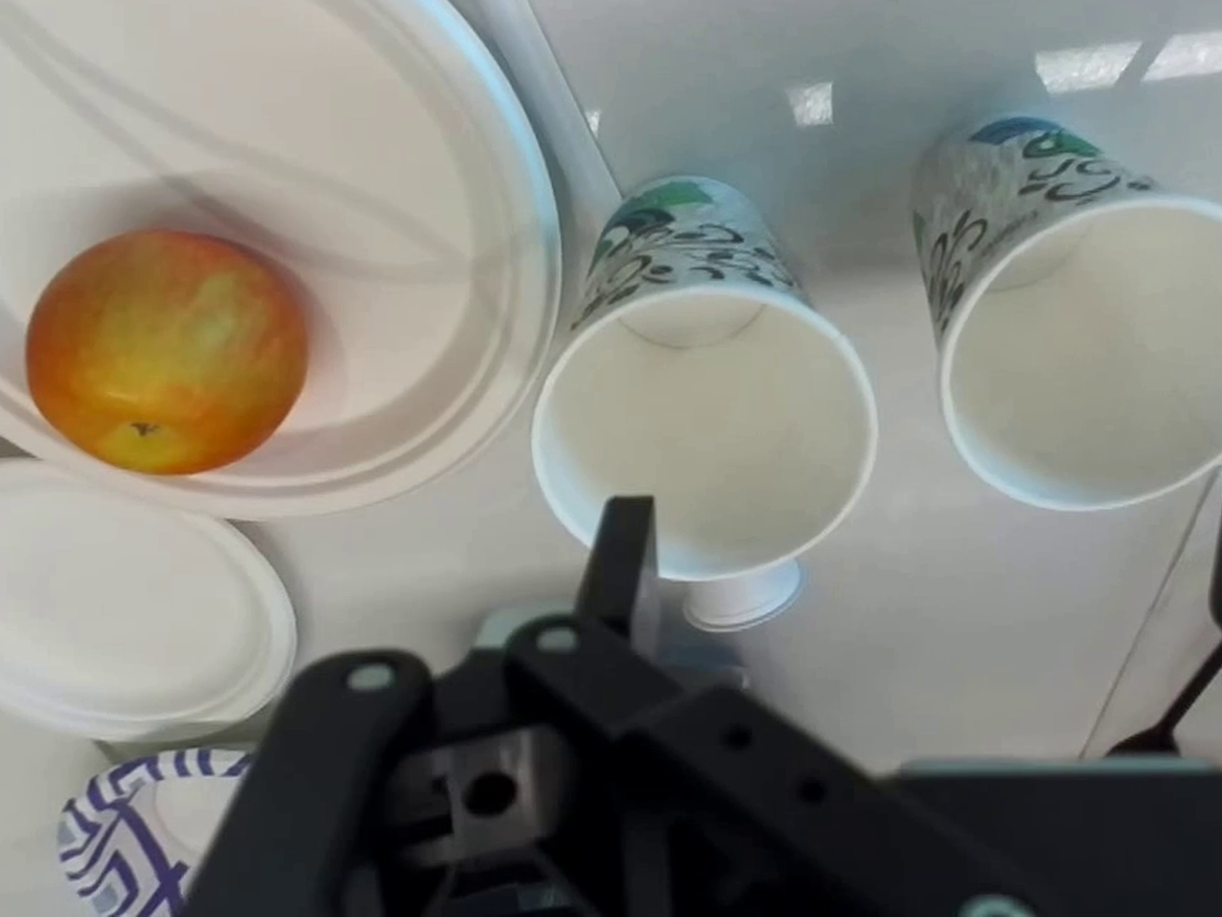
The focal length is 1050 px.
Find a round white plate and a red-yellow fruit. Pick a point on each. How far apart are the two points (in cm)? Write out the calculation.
Round white plate: pixel (90, 601), depth ≈ 42.4 cm
Red-yellow fruit: pixel (166, 344), depth ≈ 30.5 cm
Difference in the image plane ≈ 13.6 cm
Depth difference = 42.4 - 30.5 = 11.9 cm
Total distance = √(difference in the image plane² + depth difference²) = √(13.6² + 11.9²) = 18.1 cm
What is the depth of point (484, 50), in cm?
30.6
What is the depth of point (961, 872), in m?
0.07
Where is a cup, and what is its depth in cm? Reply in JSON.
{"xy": [1104, 284], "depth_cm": 32.0}
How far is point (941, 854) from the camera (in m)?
0.07
